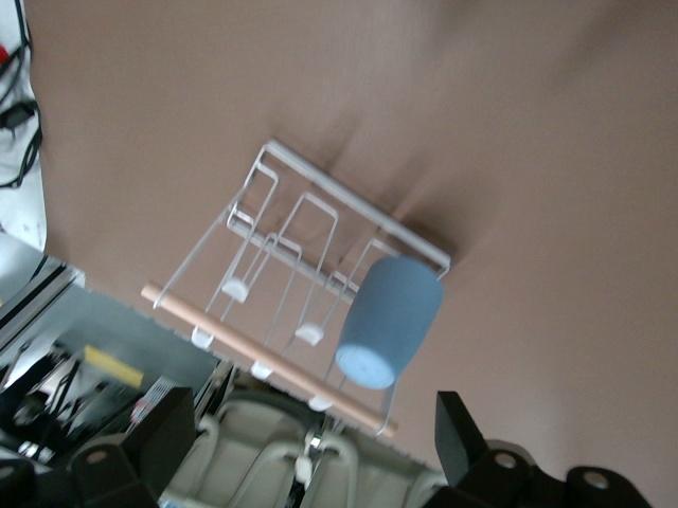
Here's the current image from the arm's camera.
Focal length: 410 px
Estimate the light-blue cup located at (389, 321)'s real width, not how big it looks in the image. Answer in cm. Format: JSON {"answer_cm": 6.7}
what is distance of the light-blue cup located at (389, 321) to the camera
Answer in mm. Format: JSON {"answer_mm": 331}
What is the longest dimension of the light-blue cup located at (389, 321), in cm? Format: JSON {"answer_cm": 11.9}
